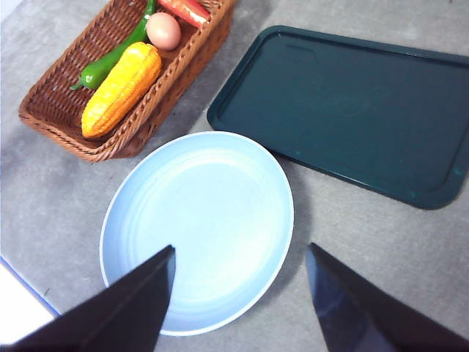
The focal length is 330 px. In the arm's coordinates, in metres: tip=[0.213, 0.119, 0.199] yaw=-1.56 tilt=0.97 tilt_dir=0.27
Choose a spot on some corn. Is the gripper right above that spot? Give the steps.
Corn: pixel (121, 87)
Spot straight below the gripper: (317, 321)
Error right in the image ≈ -0.191 m
Error up in the image ≈ 0.256 m
Image right, in the arm's axes = (cos(yaw), sin(yaw)) = (cos(-1.56), sin(-1.56)) = (0.011, -1.000)
Image up, in the arm's axes = (-sin(yaw), cos(yaw)) = (1.000, 0.011)
Move = error right × image right + error up × image up = -0.191 × (0.011, -1.000) + 0.256 × (1.000, 0.011) = (0.254, 0.194) m
New position = tip + move = (0.213, 0.119) + (0.254, 0.194) = (0.467, 0.313) m
Length of the move = √(0.254² + 0.194²) = 0.320 m
Lined up (within 0.02 m)? 0.320 ≥ 0.02, so no
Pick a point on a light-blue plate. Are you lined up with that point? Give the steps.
Light-blue plate: pixel (198, 212)
Spot straight below the gripper: (317, 321)
Error right in the image ≈ -0.108 m
Error up in the image ≈ 0.107 m
Image right, in the arm's axes = (cos(yaw), sin(yaw)) = (cos(-1.56), sin(-1.56)) = (0.011, -1.000)
Image up, in the arm's axes = (-sin(yaw), cos(yaw)) = (1.000, 0.011)
Move = error right × image right + error up × image up = -0.108 × (0.011, -1.000) + 0.107 × (1.000, 0.011) = (0.106, 0.109) m
New position = tip + move = (0.213, 0.119) + (0.106, 0.109) = (0.319, 0.228) m
Length of the move = √(0.106² + 0.109²) = 0.152 m
Lined up (within 0.02 m)? 0.152 ≥ 0.02, so no
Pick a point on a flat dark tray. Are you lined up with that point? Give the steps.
Flat dark tray: pixel (352, 110)
Spot straight below the gripper: (317, 321)
Error right in the image ≈ 0.061 m
Error up in the image ≈ 0.195 m
Image right, in the arm's axes = (cos(yaw), sin(yaw)) = (cos(-1.56), sin(-1.56)) = (0.011, -1.000)
Image up, in the arm's axes = (-sin(yaw), cos(yaw)) = (1.000, 0.011)
Move = error right × image right + error up × image up = 0.061 × (0.011, -1.000) + 0.195 × (1.000, 0.011) = (0.196, -0.059) m
New position = tip + move = (0.213, 0.119) + (0.196, -0.059) = (0.409, 0.060) m
Length of the move = √(0.196² + (-0.059)²) = 0.205 m
Lined up (within 0.02 m)? 0.205 ≥ 0.02, so no
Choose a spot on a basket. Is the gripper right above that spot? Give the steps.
Basket: pixel (55, 103)
Spot straight below the gripper: (317, 321)
Error right in the image ≈ -0.307 m
Error up in the image ≈ 0.275 m
Image right, in the arm's axes = (cos(yaw), sin(yaw)) = (cos(-1.56), sin(-1.56)) = (0.011, -1.000)
Image up, in the arm's axes = (-sin(yaw), cos(yaw)) = (1.000, 0.011)
Move = error right × image right + error up × image up = -0.307 × (0.011, -1.000) + 0.275 × (1.000, 0.011) = (0.272, 0.310) m
New position = tip + move = (0.213, 0.119) + (0.272, 0.310) = (0.485, 0.429) m
Length of the move = √(0.272² + 0.310²) = 0.412 m
Lined up (within 0.02 m)? 0.412 ≥ 0.02, so no
